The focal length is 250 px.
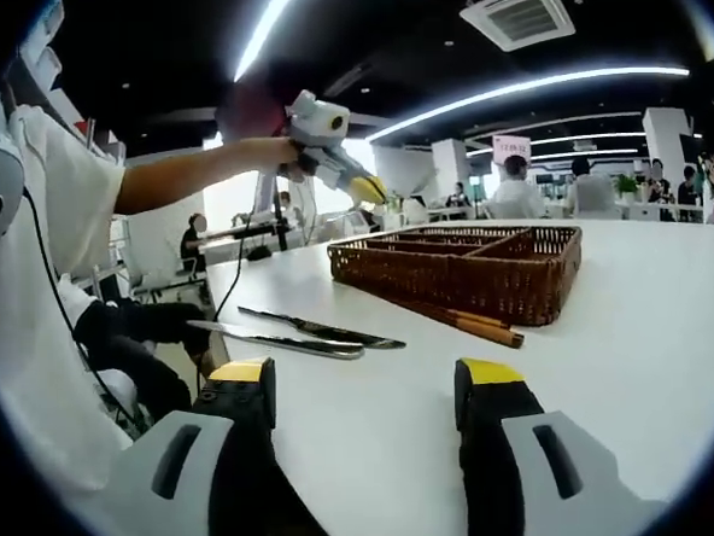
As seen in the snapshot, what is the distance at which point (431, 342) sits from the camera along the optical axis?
18.6 centimetres

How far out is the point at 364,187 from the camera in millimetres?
321

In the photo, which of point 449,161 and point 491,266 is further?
point 449,161

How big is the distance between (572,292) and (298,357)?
0.924 ft

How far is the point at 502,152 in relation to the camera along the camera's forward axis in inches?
90.40

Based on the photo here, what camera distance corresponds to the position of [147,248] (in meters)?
2.771

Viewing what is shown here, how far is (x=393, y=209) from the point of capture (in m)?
4.139

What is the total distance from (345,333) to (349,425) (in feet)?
0.331

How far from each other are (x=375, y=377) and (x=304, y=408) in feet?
0.163

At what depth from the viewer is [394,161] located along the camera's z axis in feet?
17.106

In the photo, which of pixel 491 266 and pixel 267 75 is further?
pixel 267 75

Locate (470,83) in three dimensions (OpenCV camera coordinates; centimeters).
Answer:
(170.0, -270.8, 278.8)

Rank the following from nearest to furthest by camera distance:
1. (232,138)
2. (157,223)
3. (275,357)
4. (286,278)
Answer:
(275,357) → (286,278) → (232,138) → (157,223)

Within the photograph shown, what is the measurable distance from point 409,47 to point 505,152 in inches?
67.39

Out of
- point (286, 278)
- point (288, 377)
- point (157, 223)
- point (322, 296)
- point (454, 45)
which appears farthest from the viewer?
point (157, 223)

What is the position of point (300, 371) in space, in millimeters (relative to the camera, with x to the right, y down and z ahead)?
(-39, 73, 166)

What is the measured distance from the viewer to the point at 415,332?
20.6 cm

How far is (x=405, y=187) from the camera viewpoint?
17.471 ft

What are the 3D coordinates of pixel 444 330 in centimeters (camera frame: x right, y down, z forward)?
(7.2, 5.2, 19.9)

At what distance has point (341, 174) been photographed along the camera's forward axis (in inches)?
12.81

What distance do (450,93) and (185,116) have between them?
13.686 ft

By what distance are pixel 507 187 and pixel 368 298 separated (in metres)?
2.107

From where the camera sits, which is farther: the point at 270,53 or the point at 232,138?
the point at 270,53
